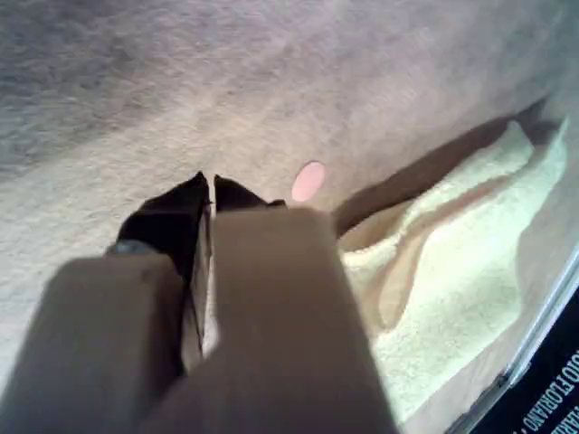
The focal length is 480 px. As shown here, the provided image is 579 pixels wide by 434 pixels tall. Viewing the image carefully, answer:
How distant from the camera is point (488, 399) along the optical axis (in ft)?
2.422

